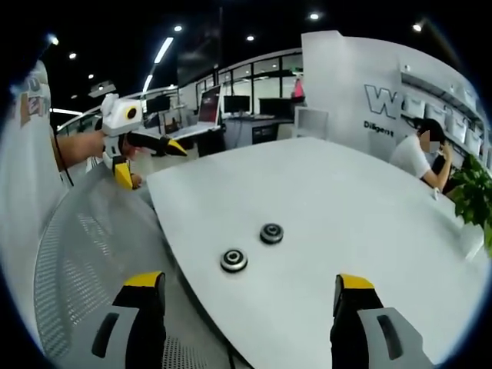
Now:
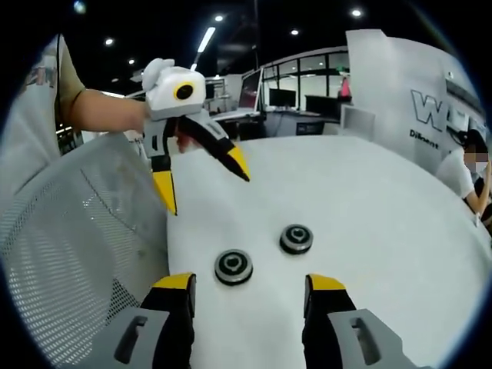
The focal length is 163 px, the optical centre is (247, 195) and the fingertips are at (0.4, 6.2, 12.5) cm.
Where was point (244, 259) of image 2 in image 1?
[240, 253]
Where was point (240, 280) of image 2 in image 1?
[240, 268]
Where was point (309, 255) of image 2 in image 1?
[282, 244]
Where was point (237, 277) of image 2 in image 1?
[237, 265]
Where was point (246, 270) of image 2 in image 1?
[243, 260]
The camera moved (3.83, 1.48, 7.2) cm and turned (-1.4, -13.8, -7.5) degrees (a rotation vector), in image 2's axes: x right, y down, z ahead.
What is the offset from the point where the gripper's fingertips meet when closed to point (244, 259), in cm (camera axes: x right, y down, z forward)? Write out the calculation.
Match in image 1: (240, 253)
Lens distortion: small
With the camera's turn undone = (240, 253) rotated by (1.4, 13.8, 7.5) degrees = (272, 250)
Parallax in x = 272 - 244 = 28 px
Pixels from centre = 272 - 247 = 25 px
Depth = (focal length * move right - pixels from centre * move ahead) / parallax = (163 * 3.83 - 25 * 7.2) / 28 = (624.29 - 180) / 28 = 444.29 / 28 = 15.9 cm
Right of the camera ~ -0.3 cm
Down from the camera ~ 6.6 cm
From the fingertips = (right, down, depth) - fingertips = (-0.3, 6.6, 15.9) - (0.4, 6.2, 12.5) = (-0.7, 0.4, 3.4) cm
If I closed now, would that point be between the fingertips? no
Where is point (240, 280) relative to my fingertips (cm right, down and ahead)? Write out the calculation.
Match in image 1: (240, 268)
Lens distortion: small
With the camera's turn undone = (240, 268) rotated by (1.4, 13.8, 7.5) degrees = (270, 265)
Parallax in x = 270 - 240 = 30 px
Pixels from centre = 270 - 247 = 23 px
Depth = (focal length * move right - pixels from centre * move ahead) / parallax = (163 * 3.83 - 23 * 7.2) / 30 = (624.29 - 165.6) / 30 = 458.69 / 30 = 15.3 cm
Right of the camera ~ -0.8 cm
Down from the camera ~ 8.8 cm
From the fingertips = (right, down, depth) - fingertips = (-0.8, 8.8, 15.3) - (0.4, 6.2, 12.5) = (-1.2, 2.6, 2.8) cm
If I closed now, would that point be between the fingertips? no
